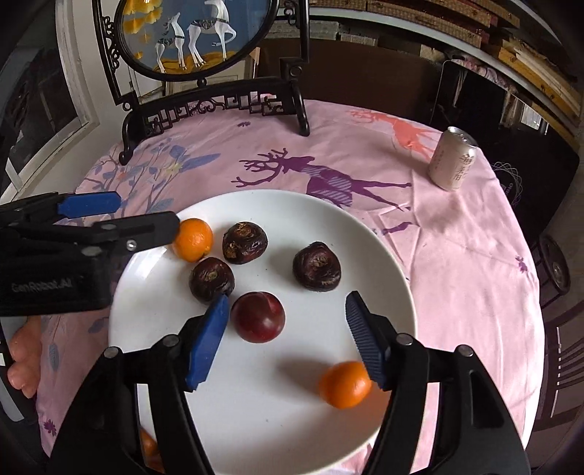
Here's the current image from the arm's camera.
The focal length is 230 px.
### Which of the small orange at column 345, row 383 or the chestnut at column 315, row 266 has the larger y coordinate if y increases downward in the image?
The small orange.

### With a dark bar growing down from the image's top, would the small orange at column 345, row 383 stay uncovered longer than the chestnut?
Yes.

